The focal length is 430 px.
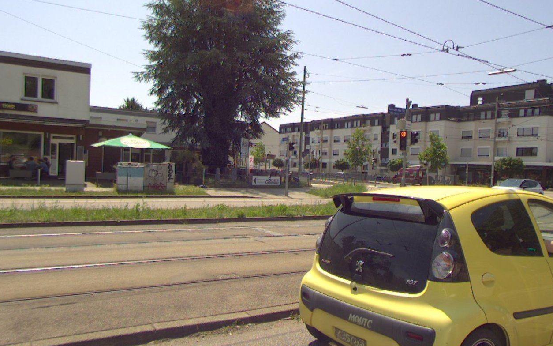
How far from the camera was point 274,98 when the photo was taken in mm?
35005

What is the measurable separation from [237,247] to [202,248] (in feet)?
2.08

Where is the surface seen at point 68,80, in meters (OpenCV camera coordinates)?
(-12.32, -5.21, 25.20)

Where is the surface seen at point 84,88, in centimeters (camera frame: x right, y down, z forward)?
(-1158, -486, 2566)

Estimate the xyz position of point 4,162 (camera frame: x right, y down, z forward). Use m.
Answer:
(-16.19, -0.61, 25.27)

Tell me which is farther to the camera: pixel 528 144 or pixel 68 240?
pixel 528 144

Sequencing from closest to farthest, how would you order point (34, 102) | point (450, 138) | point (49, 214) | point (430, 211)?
point (430, 211), point (49, 214), point (34, 102), point (450, 138)

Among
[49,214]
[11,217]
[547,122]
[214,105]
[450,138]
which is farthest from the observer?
[450,138]

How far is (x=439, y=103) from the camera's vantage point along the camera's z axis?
72.4 meters

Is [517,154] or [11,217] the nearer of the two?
[11,217]

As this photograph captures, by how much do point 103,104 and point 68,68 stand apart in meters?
22.3

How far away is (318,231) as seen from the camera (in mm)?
3987

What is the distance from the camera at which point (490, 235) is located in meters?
3.51

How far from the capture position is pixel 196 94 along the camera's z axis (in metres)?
35.1

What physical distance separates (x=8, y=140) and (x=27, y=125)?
1315 millimetres

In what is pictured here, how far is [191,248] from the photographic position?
25.1 feet

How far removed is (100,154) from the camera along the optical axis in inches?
1151

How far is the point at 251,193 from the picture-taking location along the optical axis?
24.0m

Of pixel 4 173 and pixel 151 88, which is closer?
pixel 4 173

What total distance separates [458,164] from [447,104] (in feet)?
32.5

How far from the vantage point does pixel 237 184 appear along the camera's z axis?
1110 inches

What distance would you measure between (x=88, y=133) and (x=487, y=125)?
6048cm

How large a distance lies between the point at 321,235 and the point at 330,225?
0.12 meters
